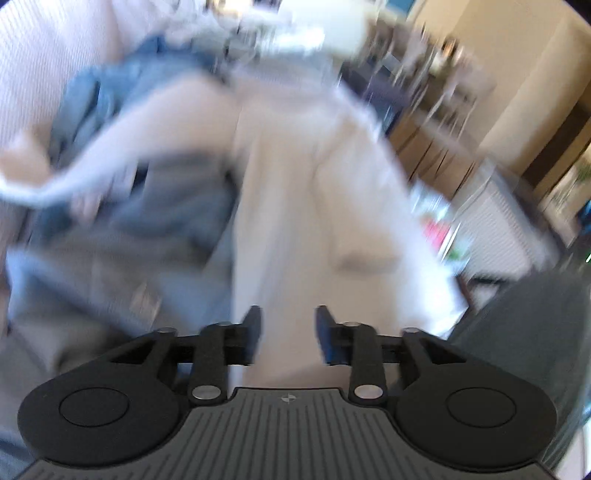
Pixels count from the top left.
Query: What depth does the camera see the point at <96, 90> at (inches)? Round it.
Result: 10 inches
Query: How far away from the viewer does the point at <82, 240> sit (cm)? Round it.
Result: 18 centimeters
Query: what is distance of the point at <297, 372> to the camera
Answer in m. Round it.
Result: 0.23 meters
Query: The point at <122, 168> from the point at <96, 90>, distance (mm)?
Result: 203 millimeters
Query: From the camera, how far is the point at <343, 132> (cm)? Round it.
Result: 45 centimeters
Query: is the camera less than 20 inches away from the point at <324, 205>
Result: Yes
